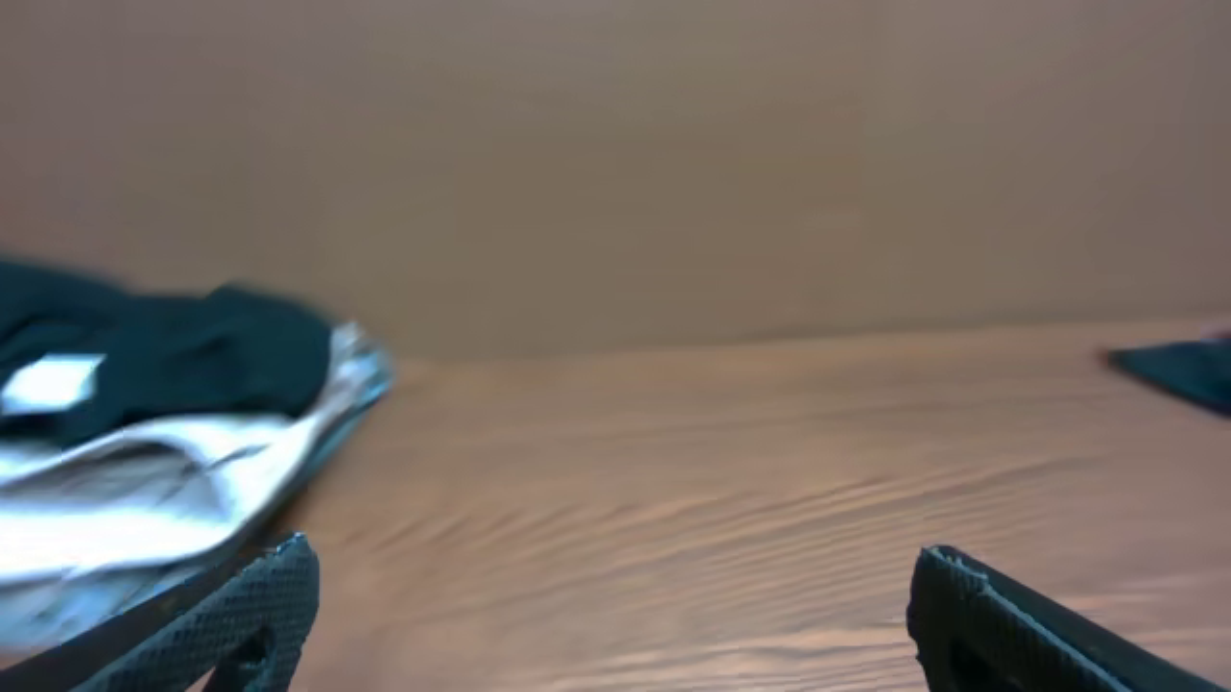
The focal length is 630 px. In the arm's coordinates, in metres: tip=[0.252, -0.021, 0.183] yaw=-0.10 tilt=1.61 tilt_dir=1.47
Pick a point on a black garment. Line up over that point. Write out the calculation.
Black garment: at (224, 352)
Where the gripper would land: below the picture
Error right in the picture ~ -0.235 m
Error up in the picture ~ 0.271 m
Picture right, in the arm's axes = (cos(yaw), sin(yaw)) = (cos(-0.10), sin(-0.10)) = (0.995, -0.100)
Picture up, in the arm's axes = (-sin(yaw), cos(yaw)) = (0.100, 0.995)
Move = error right * picture right + error up * picture up = -0.235 * (0.995, -0.100) + 0.271 * (0.100, 0.995) = (-0.207, 0.293) m
Goal = tip + move = (0.252, -0.021) + (-0.207, 0.293) = (0.045, 0.272) m
Distance to move = sqrt((-0.207)**2 + 0.293**2) = 0.359 m
Lined up already (within 0.02 m)? 0.359 >= 0.02, so no
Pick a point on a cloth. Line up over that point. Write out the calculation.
Cloth: at (129, 508)
Where the gripper would land: below the picture
Error right in the picture ~ -0.245 m
Error up in the picture ~ 0.184 m
Picture right, in the arm's axes = (cos(yaw), sin(yaw)) = (cos(-0.10), sin(-0.10)) = (0.995, -0.100)
Picture up, in the arm's axes = (-sin(yaw), cos(yaw)) = (0.100, 0.995)
Move = error right * picture right + error up * picture up = -0.245 * (0.995, -0.100) + 0.184 * (0.100, 0.995) = (-0.225, 0.208) m
Goal = tip + move = (0.252, -0.021) + (-0.225, 0.208) = (0.027, 0.187) m
Distance to move = sqrt((-0.225)**2 + 0.208**2) = 0.306 m
Lined up already (within 0.02 m)? 0.306 >= 0.02, so no
